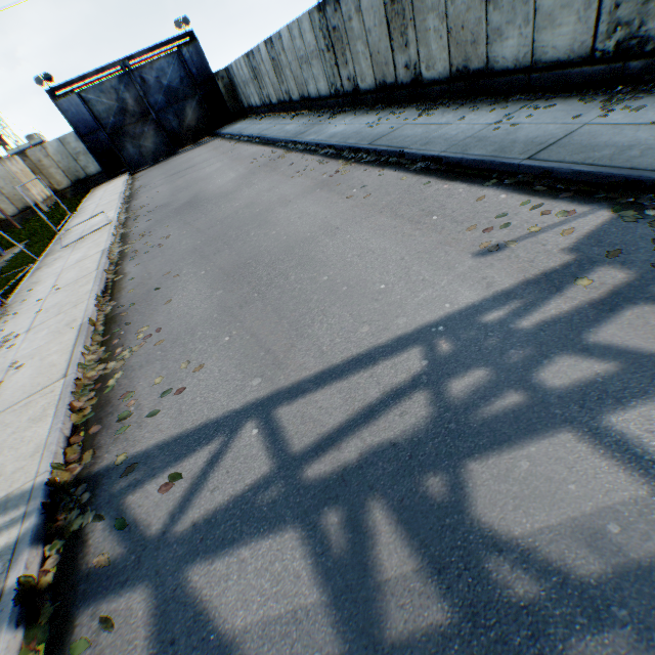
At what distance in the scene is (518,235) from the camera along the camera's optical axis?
4.20m

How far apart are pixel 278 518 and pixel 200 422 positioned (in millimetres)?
1549

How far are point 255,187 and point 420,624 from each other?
10771 millimetres

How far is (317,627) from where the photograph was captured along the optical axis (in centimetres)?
203

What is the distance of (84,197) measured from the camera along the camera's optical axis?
23500 millimetres

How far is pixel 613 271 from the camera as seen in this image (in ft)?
10.8

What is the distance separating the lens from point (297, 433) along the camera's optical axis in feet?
10.2

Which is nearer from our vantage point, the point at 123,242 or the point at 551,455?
the point at 551,455

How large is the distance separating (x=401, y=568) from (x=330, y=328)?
256 centimetres

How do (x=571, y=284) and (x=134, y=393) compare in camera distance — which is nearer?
(x=571, y=284)

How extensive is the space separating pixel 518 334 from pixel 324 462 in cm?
216

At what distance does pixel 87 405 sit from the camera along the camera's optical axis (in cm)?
460

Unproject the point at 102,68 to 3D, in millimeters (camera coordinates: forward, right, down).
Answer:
(23250, -15948, -18418)

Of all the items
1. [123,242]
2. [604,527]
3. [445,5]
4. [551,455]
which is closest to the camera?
[604,527]

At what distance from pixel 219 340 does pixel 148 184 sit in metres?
18.3

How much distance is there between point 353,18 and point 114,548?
48.7ft

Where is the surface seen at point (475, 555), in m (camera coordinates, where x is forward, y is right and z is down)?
(2.04, 0.92, 1.42)

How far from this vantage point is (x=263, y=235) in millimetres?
7105

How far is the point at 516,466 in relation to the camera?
2.32 m

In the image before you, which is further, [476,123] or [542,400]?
[476,123]

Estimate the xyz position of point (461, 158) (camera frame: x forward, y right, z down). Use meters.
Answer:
(6.18, 2.52, -3.20)

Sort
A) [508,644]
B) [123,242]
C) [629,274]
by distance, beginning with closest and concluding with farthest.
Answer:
1. [508,644]
2. [629,274]
3. [123,242]

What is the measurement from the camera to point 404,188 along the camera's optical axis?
646cm
